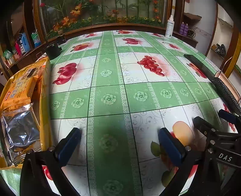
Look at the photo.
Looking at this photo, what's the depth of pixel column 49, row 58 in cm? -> about 25.7 centimeters
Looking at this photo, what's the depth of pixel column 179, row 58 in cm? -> about 25.0 centimeters
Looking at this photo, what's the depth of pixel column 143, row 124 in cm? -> about 12.0 centimeters
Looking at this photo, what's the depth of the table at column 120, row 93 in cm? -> about 15.2 centimeters
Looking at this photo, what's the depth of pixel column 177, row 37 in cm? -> about 92.4 centimeters
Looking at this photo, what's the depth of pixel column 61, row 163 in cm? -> about 5.2 centimeters
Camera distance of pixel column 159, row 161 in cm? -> about 8.9 centimeters
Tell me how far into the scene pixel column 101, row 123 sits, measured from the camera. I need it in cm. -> about 12.1 centimeters
